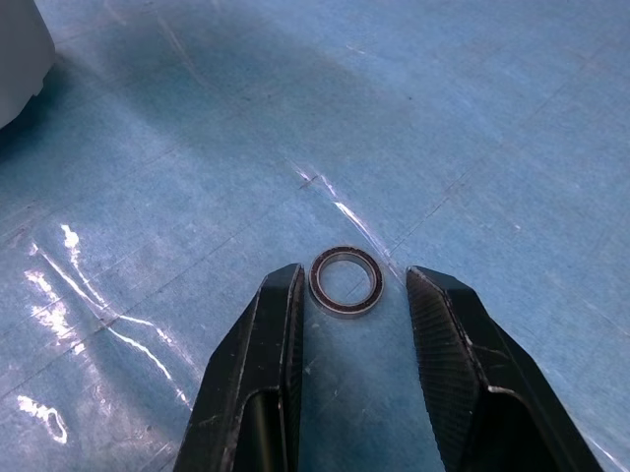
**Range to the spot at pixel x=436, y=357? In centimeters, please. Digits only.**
7.7

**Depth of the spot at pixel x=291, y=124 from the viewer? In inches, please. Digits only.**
5.6

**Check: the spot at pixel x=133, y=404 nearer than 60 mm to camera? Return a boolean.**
false

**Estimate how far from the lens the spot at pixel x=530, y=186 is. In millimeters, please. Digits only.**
138

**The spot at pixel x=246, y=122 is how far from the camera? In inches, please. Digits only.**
5.5

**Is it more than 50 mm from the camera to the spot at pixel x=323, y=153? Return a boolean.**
true

